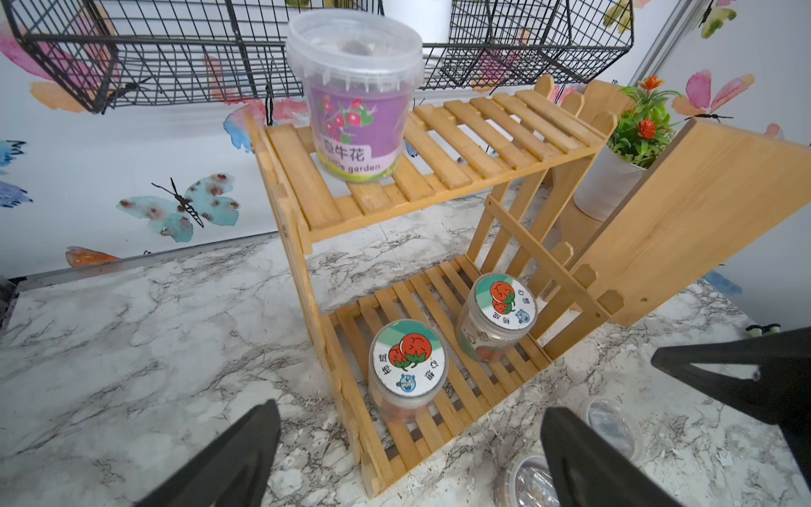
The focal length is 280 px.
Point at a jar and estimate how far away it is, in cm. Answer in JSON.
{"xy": [499, 310], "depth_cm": 34.1}
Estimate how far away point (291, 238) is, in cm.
15.1
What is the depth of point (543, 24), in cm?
44.6
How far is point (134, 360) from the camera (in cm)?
35.2
